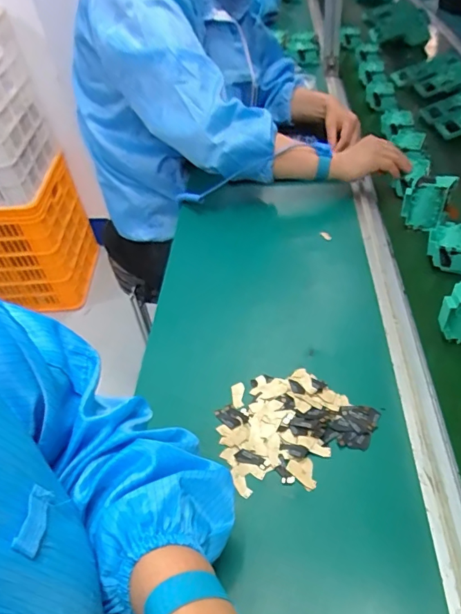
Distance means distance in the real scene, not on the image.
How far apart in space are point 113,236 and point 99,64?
0.34m

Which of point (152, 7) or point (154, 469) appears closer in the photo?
point (154, 469)

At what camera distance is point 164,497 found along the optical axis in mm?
285

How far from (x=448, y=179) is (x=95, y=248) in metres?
1.75

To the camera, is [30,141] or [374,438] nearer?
[374,438]

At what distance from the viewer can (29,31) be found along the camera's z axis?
5.907 feet

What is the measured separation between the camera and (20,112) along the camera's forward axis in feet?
5.60

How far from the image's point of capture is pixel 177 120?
0.79 metres

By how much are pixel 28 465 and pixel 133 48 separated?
2.376 feet

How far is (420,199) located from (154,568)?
679mm

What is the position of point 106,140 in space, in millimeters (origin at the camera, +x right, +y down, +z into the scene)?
(-208, -274, 967)

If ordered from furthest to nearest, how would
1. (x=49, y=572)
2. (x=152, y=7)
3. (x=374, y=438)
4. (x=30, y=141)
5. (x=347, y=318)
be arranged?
(x=30, y=141)
(x=152, y=7)
(x=347, y=318)
(x=374, y=438)
(x=49, y=572)

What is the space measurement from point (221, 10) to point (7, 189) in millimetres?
961

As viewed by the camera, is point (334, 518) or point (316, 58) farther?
point (316, 58)

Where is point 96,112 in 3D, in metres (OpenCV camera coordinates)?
(-0.220, -0.317, 0.968)

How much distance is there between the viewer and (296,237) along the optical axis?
2.483 ft

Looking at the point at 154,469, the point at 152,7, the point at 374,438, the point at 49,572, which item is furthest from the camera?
the point at 152,7

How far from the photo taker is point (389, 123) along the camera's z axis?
3.328 feet

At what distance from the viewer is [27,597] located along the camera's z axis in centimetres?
21.2

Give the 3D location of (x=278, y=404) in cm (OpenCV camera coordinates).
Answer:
(5.5, 11.1, 47.0)

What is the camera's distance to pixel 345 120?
0.91 metres

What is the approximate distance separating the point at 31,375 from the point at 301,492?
9.71 inches

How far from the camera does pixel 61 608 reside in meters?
0.22
